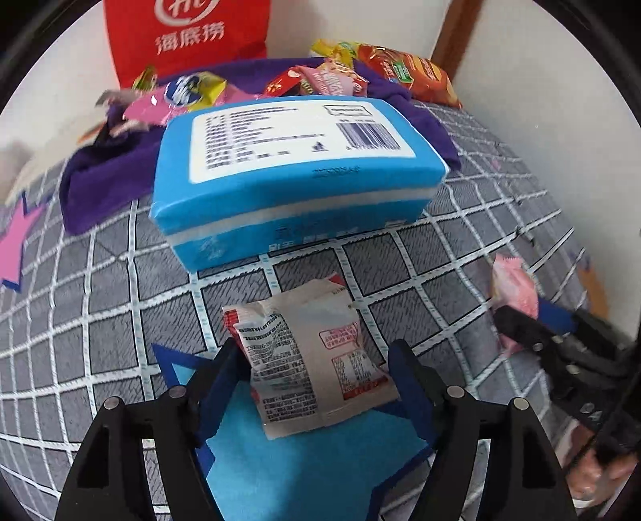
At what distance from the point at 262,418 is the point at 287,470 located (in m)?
0.03

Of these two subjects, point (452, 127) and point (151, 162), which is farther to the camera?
point (452, 127)

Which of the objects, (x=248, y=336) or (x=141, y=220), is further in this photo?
(x=141, y=220)

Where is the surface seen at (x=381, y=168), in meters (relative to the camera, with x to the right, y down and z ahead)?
(0.031, -0.051, 0.106)

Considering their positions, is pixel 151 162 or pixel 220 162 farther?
pixel 151 162

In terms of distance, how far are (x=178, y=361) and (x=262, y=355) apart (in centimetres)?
4.6

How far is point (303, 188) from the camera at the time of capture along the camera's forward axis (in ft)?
0.34

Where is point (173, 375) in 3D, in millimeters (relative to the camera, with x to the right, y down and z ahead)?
(-72, 49, 102)

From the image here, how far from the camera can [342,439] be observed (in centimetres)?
9.8

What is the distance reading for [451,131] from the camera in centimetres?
25.8

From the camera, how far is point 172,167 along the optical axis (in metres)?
0.09

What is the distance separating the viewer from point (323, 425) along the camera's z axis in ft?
0.33

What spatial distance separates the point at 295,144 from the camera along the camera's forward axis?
0.10 metres

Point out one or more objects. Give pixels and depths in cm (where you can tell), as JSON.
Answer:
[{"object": "grey checked bedsheet", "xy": [100, 321]}, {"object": "purple cloth", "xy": [103, 176]}, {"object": "blue tissue pack", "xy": [296, 160], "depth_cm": 9.7}]

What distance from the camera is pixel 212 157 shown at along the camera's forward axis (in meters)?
0.09

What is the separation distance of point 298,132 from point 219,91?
12.2 centimetres

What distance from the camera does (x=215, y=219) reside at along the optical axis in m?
0.10

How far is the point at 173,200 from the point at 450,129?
351 mm
